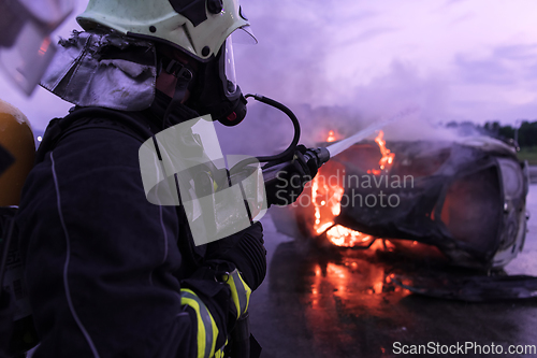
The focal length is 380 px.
The distance from the camera to the protective glove at column 243, row 254 comes out to 32.6 inches.
The distance from the camera to the mask face shield at column 221, row 84 minus the distance to the surface at column 120, row 209 comes out to 12.6 inches.
Of the surface at column 126, row 242 and the surface at column 139, row 69, the one nearer the lens is the surface at column 126, row 242.
Measured point to point, the surface at column 126, row 242 and the protective glove at column 243, row 254 are 13.0 inches apart.
The surface at column 139, row 69 and the mask face shield at column 221, row 84 are 8.6 inches apart.
The depth at the surface at column 126, row 189 is 22.3 inches.
